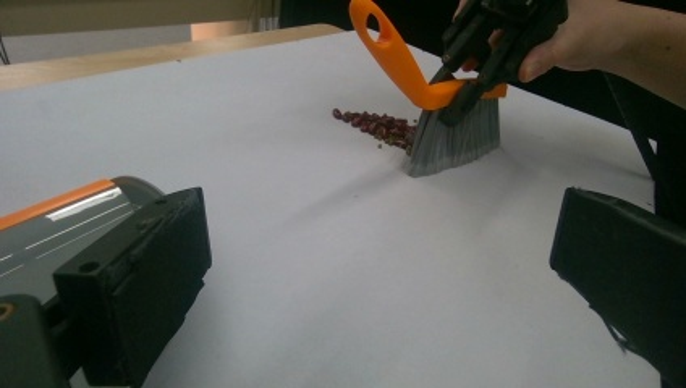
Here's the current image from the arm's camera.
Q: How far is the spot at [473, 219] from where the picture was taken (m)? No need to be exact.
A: Roughly 0.28 m from the viewpoint.
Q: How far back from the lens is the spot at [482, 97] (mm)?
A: 333 mm or so.
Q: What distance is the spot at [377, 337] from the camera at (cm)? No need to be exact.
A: 18 cm or so.
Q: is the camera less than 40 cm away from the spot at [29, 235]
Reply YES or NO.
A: YES
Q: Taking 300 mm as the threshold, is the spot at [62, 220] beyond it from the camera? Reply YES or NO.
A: NO
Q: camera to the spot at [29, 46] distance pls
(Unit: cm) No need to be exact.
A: 120 cm or so.
